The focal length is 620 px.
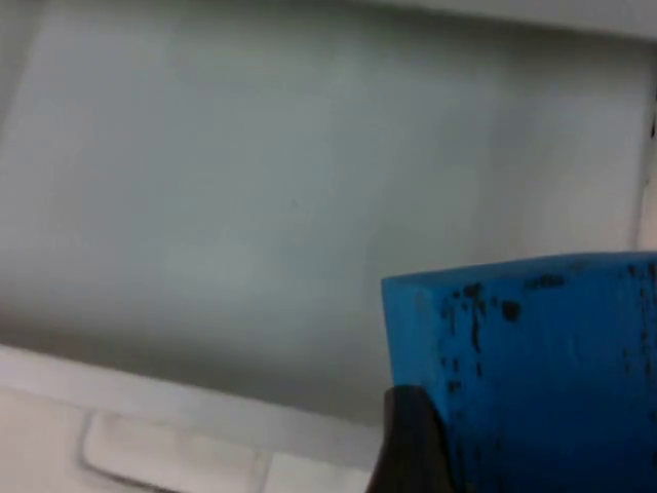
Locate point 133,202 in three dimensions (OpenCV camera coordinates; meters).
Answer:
(-0.089, -0.029, 0.291)

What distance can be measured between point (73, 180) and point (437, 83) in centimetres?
17.5

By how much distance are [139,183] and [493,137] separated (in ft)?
0.535

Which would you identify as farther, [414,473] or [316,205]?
[316,205]

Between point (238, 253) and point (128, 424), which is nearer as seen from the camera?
point (128, 424)

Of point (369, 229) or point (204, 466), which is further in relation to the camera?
point (369, 229)

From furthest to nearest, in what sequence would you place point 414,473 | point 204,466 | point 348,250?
1. point 348,250
2. point 204,466
3. point 414,473

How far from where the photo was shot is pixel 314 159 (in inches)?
11.36

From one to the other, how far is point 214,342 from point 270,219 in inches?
2.38

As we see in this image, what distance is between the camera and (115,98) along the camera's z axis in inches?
11.81

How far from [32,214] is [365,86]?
16.5 centimetres

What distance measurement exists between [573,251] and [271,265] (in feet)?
0.422

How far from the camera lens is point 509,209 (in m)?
0.274

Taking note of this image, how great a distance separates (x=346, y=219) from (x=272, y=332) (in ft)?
0.198

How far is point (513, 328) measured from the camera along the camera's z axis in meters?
0.107

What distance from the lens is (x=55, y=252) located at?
0.938 ft

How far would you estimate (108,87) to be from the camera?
0.985 feet

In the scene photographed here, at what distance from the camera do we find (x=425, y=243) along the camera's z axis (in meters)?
0.273

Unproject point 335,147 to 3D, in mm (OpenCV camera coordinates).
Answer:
(4, -54, 287)

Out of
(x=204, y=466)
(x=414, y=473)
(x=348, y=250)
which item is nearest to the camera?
(x=414, y=473)

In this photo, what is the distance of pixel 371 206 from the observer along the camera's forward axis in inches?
11.04

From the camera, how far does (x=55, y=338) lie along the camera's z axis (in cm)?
27.2

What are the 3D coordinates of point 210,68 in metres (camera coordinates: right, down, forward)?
(-0.055, -0.093, 0.297)
